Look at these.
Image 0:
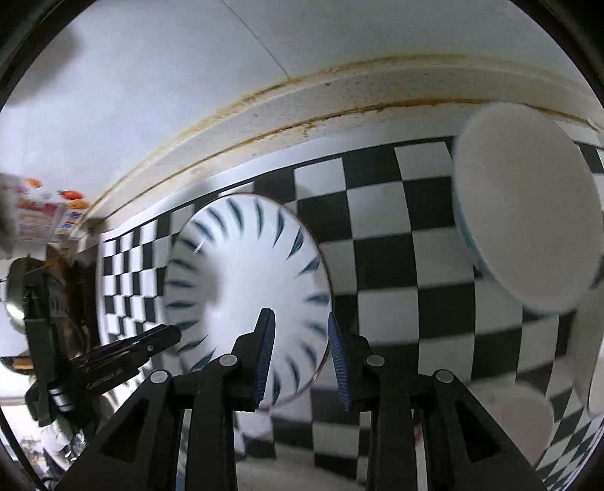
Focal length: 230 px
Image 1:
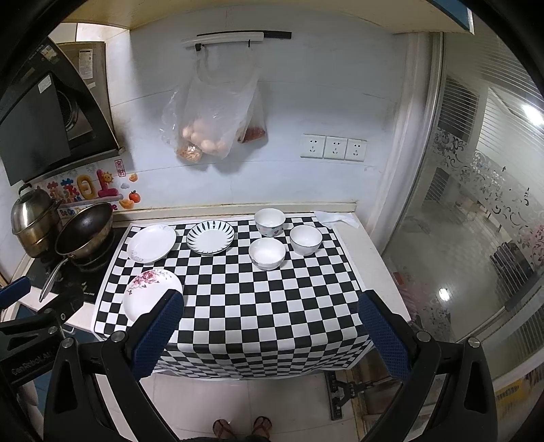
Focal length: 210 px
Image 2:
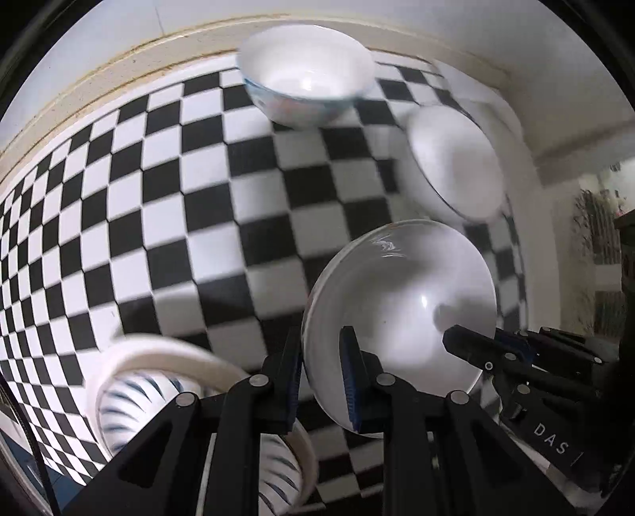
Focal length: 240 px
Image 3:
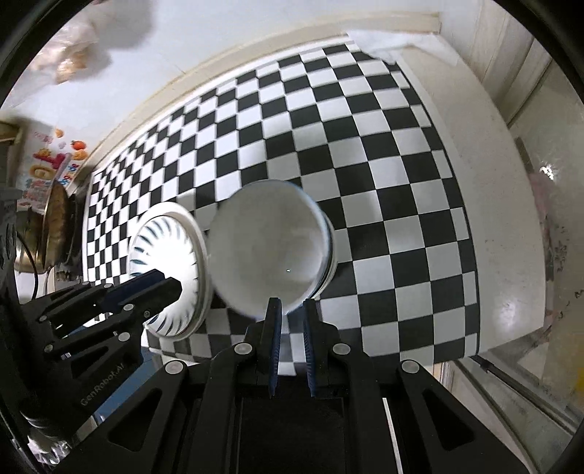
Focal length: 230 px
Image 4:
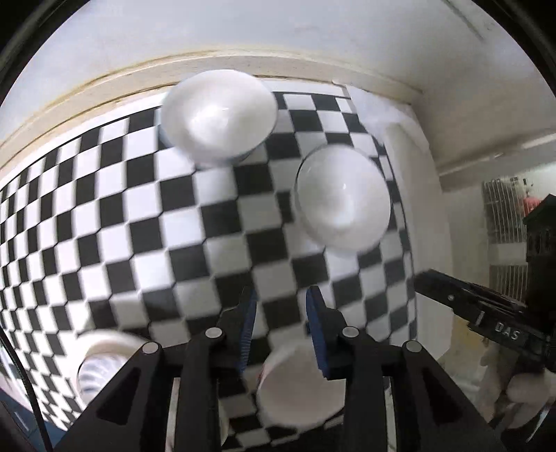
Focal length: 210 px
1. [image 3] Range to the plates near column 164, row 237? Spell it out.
Thirty-one centimetres
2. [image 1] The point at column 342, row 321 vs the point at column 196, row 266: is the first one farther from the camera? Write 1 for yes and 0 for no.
0
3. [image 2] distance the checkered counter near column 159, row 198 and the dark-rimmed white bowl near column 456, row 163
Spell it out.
Twenty-six centimetres
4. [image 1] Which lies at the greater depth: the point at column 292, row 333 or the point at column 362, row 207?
The point at column 362, row 207
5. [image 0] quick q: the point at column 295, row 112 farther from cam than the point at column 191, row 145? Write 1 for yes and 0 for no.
0
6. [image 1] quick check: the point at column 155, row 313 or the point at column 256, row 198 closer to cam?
The point at column 155, row 313
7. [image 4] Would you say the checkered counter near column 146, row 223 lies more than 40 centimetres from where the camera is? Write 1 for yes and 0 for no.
0
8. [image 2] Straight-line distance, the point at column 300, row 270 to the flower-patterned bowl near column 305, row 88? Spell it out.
Nineteen centimetres
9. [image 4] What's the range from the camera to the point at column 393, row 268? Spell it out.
Twenty-eight centimetres
